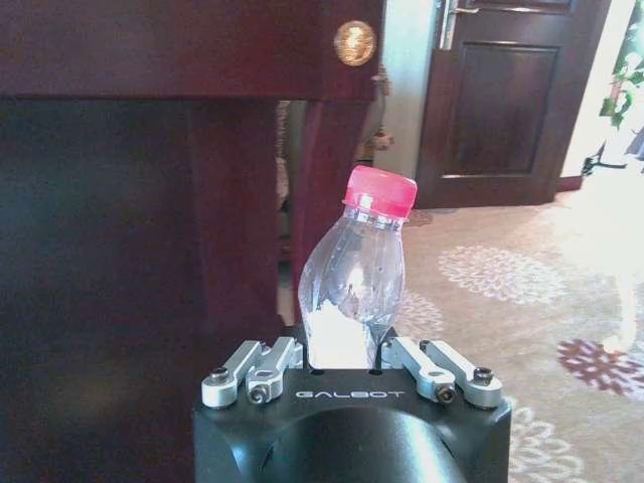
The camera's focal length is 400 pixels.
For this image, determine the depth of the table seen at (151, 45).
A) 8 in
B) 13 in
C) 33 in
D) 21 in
B

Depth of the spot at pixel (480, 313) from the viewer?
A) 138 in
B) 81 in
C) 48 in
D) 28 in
C

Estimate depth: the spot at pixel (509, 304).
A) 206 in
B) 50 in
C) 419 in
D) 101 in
B

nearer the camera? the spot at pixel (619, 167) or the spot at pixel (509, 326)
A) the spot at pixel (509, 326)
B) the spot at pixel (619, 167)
A

